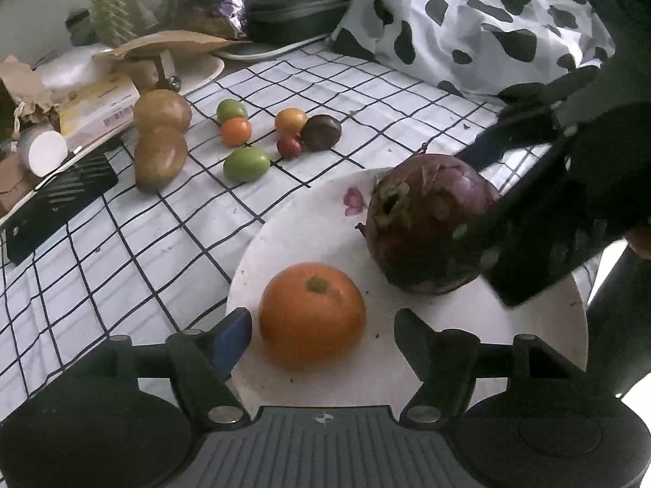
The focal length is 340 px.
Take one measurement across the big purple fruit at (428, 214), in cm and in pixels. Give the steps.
Real span ≈ 7.2 cm
Endpoints: (409, 291), (444, 154)
Apparent span = √((444 - 409)² + (291 - 154)²) = 141 px
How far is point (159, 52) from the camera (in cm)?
35.8
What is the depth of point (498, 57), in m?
0.318
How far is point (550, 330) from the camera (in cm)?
16.0
